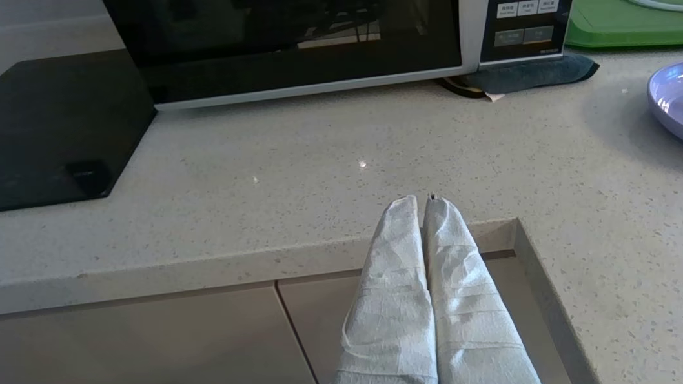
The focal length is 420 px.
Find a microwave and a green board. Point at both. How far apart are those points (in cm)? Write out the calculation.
Microwave: pixel (223, 52), depth: about 45.1 cm
Green board: pixel (612, 23), depth: about 56.2 cm
Offset across the image: about 49.5 cm
Depth offset = 56.2 - 45.1 = 11.1 cm
Distance = sqrt(offset across the image^2 + depth offset^2) = sqrt(49.5^2 + 11.1^2) = 50.7 cm
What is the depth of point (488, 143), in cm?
42.5
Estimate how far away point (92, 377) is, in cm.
42.0
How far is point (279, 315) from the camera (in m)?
0.385
